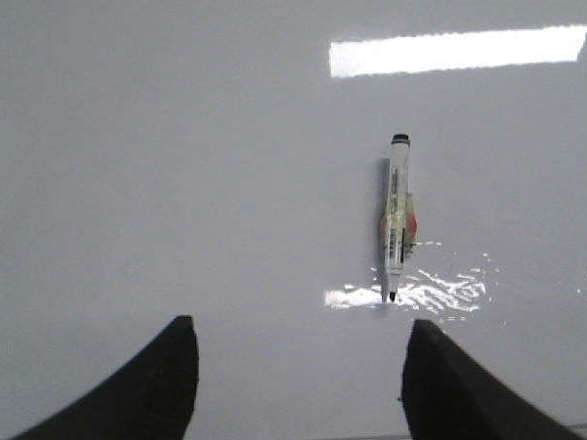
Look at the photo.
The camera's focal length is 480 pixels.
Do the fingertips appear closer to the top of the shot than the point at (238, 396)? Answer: Yes.
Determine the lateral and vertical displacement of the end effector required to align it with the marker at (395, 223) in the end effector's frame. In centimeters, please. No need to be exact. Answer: The gripper should go 8 cm right and 7 cm down.
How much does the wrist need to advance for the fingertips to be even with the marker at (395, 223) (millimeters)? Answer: 254 mm in the pointing direction.
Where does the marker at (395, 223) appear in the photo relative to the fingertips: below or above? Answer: In the photo, the marker at (395, 223) is above the fingertips.
